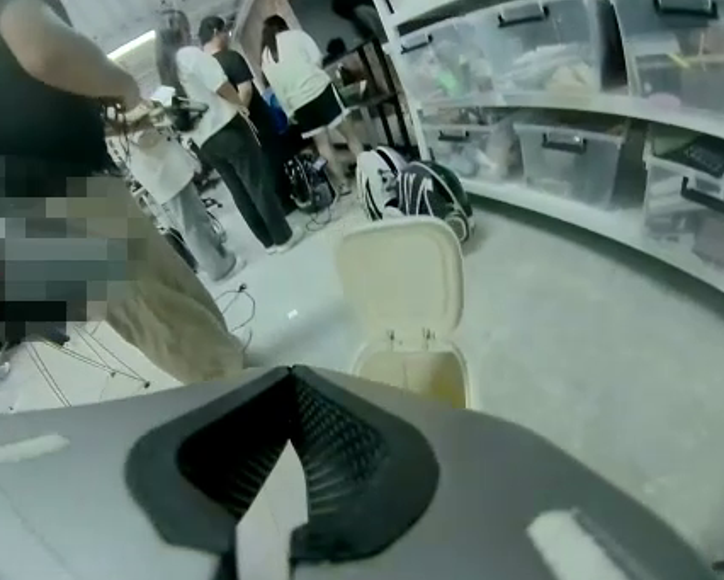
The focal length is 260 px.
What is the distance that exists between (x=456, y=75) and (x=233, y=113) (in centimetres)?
107.4

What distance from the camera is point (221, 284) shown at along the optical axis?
5.049 feet

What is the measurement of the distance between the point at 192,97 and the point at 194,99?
13 mm

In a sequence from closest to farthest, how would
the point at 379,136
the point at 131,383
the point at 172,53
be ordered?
the point at 172,53, the point at 131,383, the point at 379,136

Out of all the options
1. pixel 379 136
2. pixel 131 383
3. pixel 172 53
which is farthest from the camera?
pixel 379 136

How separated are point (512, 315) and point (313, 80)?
171.8 cm

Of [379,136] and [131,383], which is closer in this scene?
[131,383]

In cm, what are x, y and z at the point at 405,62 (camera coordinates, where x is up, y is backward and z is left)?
(98.7, -89.9, -25.8)

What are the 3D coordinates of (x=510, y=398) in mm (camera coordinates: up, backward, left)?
(-334, -760, -457)

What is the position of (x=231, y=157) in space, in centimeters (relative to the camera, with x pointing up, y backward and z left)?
(70.5, -112.2, 67.4)

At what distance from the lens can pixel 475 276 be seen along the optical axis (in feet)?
3.59

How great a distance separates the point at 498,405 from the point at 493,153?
1.00m

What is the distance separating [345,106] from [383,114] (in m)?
0.43

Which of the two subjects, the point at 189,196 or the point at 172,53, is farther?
the point at 189,196

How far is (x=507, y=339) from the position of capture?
0.89m

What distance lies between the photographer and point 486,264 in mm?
1117

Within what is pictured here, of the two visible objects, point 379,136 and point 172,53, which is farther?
point 379,136

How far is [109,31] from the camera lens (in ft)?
3.68

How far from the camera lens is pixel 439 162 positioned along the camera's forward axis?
1.31 m

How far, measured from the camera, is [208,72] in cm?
79.4

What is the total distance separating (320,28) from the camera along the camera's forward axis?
4.503ft

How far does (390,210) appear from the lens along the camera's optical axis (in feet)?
4.39

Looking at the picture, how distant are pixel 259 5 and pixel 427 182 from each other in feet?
12.68
